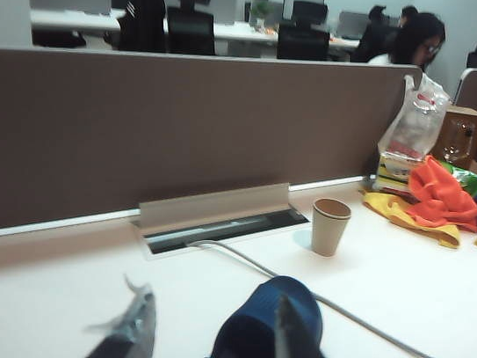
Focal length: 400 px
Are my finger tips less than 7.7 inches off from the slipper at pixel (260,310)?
no
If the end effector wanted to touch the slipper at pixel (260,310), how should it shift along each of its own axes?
0.6 inches to the right / 13.5 inches down / 10.9 inches forward
